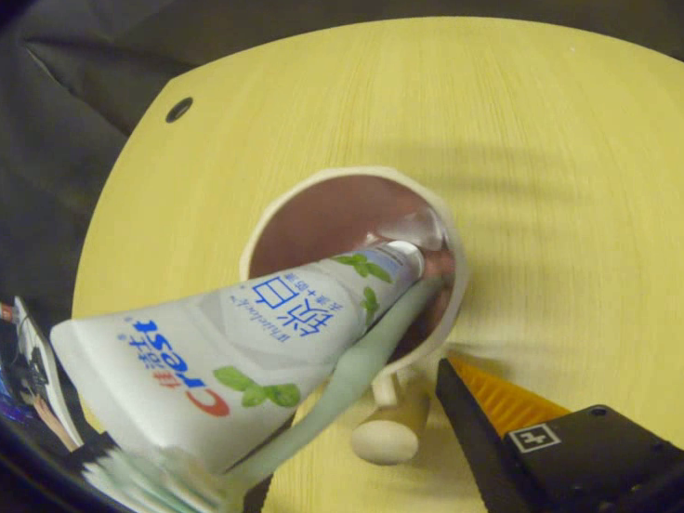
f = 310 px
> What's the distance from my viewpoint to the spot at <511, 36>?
0.225 m
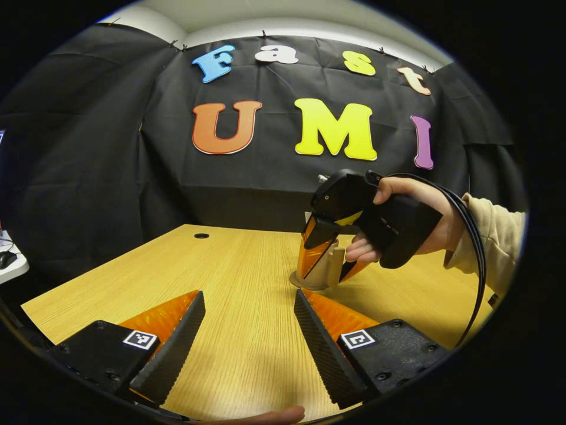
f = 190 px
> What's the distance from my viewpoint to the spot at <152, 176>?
0.593 m
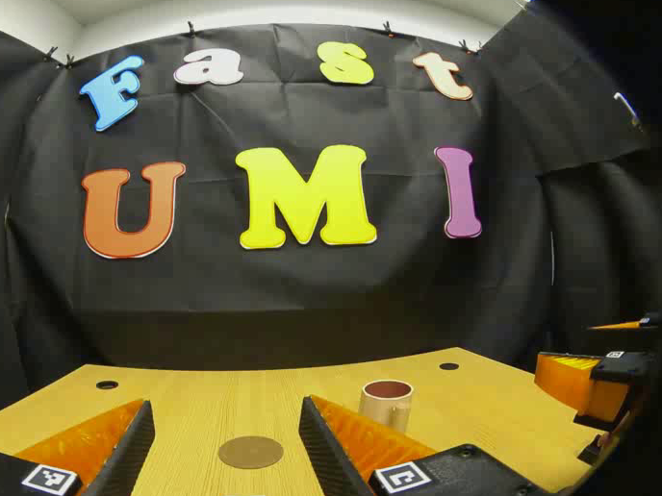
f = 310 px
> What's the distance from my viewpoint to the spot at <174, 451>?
0.290 m
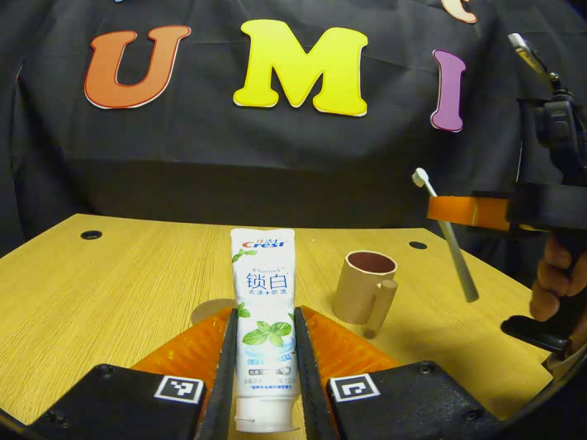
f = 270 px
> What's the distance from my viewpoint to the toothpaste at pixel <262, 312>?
0.125 m
